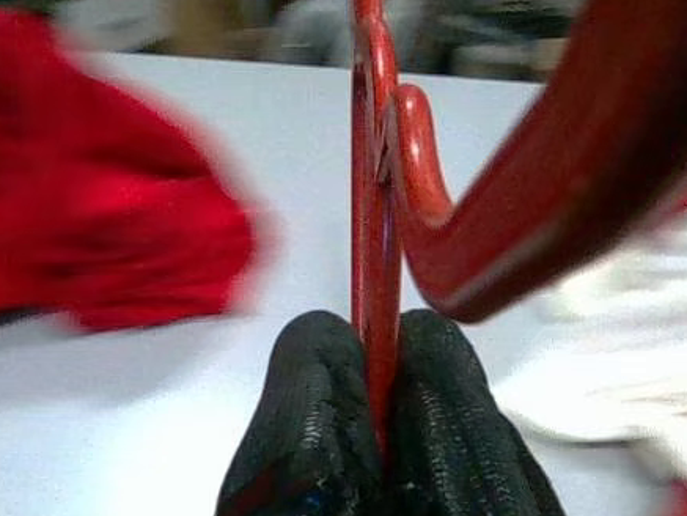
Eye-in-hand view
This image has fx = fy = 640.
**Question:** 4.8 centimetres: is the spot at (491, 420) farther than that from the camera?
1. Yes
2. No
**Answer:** 1

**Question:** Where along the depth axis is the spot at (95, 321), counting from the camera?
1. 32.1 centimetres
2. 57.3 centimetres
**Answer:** 1

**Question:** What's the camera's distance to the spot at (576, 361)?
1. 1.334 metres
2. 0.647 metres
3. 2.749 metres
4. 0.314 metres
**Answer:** 4

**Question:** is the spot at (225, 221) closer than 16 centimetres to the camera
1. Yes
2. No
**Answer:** 2

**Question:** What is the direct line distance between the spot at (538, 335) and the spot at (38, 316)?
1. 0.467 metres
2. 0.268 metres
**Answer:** 2

